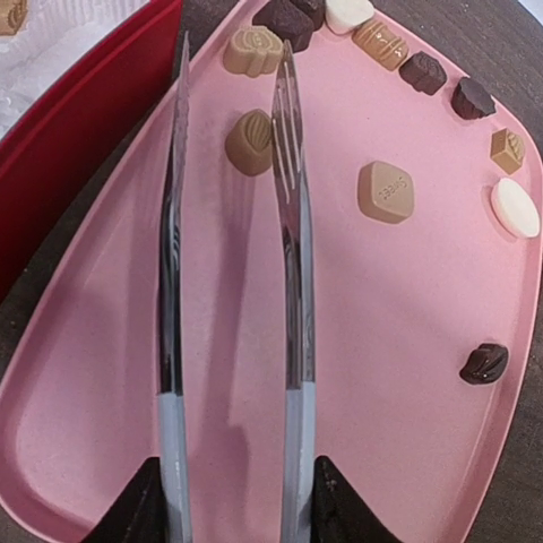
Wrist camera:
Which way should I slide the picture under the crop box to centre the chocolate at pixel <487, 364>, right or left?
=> left
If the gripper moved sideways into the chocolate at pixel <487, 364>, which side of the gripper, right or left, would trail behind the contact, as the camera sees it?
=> left
